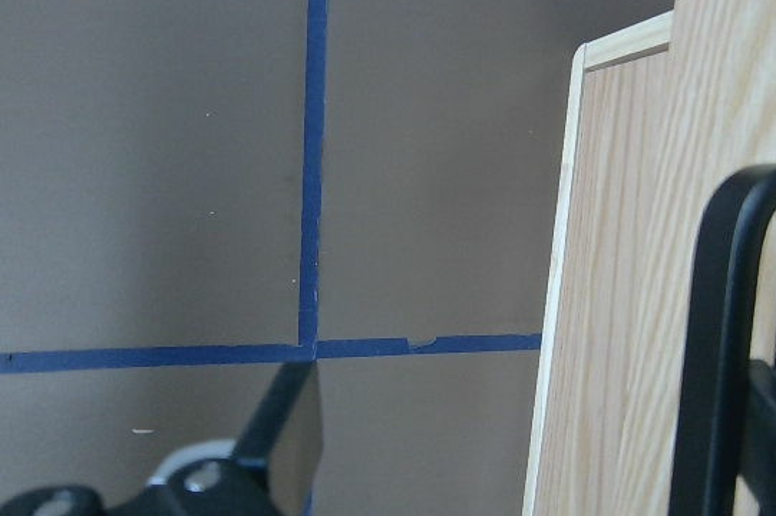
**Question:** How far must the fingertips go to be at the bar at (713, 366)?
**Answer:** 0.045 m

